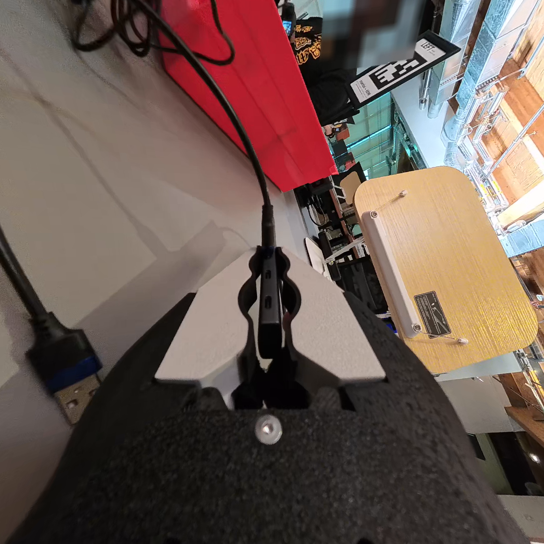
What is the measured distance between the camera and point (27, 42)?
0.104 meters

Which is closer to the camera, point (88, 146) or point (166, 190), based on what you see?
point (88, 146)

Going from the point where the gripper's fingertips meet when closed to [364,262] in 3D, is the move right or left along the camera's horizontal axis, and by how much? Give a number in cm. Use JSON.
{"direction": "right", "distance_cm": 74.8}

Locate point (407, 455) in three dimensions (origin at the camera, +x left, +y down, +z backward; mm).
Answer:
(-27, 37, -46)

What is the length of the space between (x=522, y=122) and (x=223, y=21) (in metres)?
4.947

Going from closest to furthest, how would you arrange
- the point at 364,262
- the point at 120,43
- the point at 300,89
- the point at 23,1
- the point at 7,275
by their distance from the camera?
the point at 7,275 → the point at 23,1 → the point at 120,43 → the point at 300,89 → the point at 364,262

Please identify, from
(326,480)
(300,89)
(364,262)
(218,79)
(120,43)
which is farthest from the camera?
(364,262)

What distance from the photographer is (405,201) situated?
41.4 centimetres

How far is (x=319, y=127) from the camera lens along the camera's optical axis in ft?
0.944

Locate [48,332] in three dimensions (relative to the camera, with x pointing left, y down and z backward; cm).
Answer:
(7.5, 2.0, -7.7)

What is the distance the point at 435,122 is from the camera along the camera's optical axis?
4688 mm

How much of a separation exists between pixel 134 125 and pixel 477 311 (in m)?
0.508

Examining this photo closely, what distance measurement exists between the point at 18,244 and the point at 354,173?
3058 millimetres

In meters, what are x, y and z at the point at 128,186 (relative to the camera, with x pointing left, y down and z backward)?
(0.080, -0.048, -0.127)

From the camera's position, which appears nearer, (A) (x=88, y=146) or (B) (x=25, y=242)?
(B) (x=25, y=242)

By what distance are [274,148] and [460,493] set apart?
342mm

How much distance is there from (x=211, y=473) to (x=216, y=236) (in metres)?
0.164

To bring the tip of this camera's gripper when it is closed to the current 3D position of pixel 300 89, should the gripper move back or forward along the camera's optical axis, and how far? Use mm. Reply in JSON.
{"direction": "forward", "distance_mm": 81}

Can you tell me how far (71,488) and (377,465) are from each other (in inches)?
2.36

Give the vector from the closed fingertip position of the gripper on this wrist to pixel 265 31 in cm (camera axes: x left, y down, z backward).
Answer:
(0.4, -17.6, -2.9)

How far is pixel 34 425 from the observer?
0.069 meters

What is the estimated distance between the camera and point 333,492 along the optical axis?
4.1 centimetres

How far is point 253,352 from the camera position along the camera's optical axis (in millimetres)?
77

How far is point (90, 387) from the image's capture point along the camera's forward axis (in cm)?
8.2

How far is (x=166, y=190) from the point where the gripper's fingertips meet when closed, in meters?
0.081

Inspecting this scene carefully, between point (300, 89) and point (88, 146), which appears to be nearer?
point (88, 146)

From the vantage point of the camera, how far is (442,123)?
4627 millimetres
